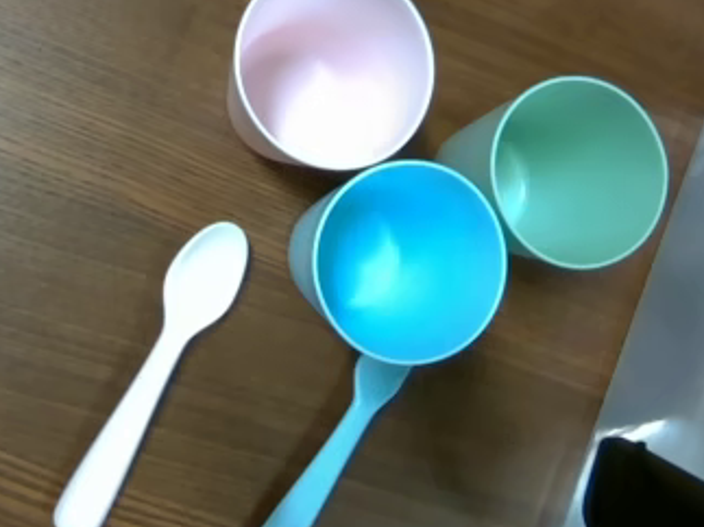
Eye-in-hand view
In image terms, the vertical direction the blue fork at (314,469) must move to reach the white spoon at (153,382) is up.
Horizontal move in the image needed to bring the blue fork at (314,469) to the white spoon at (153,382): left.
